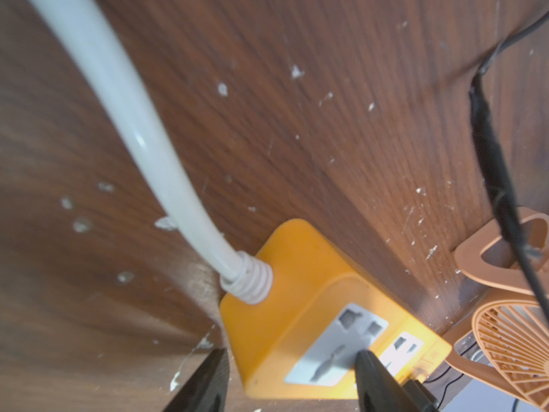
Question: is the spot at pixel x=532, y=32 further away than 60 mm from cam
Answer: yes

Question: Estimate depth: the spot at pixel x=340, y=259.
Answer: 67 mm

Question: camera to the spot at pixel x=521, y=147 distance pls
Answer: 146 mm

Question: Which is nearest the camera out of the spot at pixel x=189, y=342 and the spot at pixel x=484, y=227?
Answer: the spot at pixel x=189, y=342

